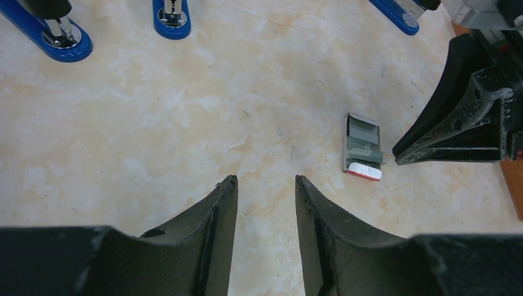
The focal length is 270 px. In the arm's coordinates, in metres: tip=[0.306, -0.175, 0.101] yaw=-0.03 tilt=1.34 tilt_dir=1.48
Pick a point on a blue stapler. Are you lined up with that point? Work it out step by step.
Blue stapler: pixel (39, 16)
Spot straight below the gripper: (238, 215)
Error right in the picture: about -0.166 m
Error up in the picture: about 0.125 m
Picture right, in the arm's axes = (cos(yaw), sin(yaw)) = (cos(-0.03), sin(-0.03)) = (1.000, -0.030)
Picture up, in the arm's axes = (-sin(yaw), cos(yaw)) = (0.030, 1.000)
Move = error right * picture right + error up * picture up = -0.166 * (1.000, -0.030) + 0.125 * (0.030, 1.000) = (-0.162, 0.130) m
Target = tip + move = (0.306, -0.175) + (-0.162, 0.130) = (0.144, -0.045) m
Length of the move = sqrt((-0.162)^2 + 0.130^2) = 0.208 m
Lined up (within 0.02 m)? 0.208 >= 0.02, so no
